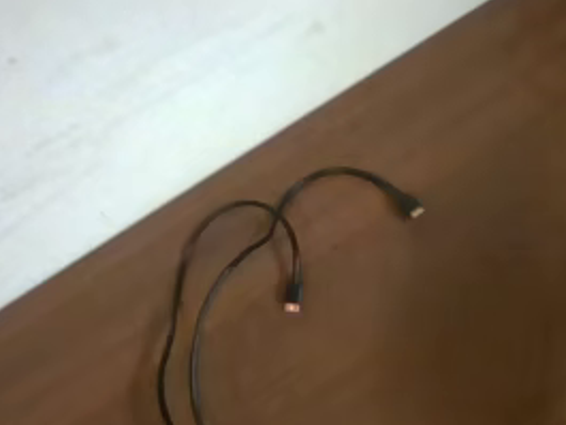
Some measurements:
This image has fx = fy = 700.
**Question:** closer to camera: the spot at pixel (x=419, y=112) or the spot at pixel (x=355, y=404)?
a) the spot at pixel (x=355, y=404)
b) the spot at pixel (x=419, y=112)
**Answer:** a

**Question:** Measure the straight-line distance from the spot at pixel (x=60, y=389) to the spot at pixel (x=355, y=404).
a) 27 cm
b) 15 cm
c) 48 cm
d) 85 cm
**Answer:** a

**Question:** At what distance from the camera does the spot at pixel (x=193, y=302) appear?
a) 16 cm
b) 8 cm
c) 32 cm
d) 66 cm
**Answer:** d

**Question:** Give me the depth of the spot at pixel (x=250, y=92).
a) 133 cm
b) 512 cm
c) 68 cm
d) 261 cm
**Answer:** c

**Question:** What's the z-distance of the spot at pixel (x=295, y=321) from the camera?
a) 63 cm
b) 136 cm
c) 295 cm
d) 640 cm
**Answer:** a

**Question:** Looking at this photo, what's the depth of the spot at pixel (x=60, y=389)?
a) 23 cm
b) 109 cm
c) 65 cm
d) 39 cm
**Answer:** c

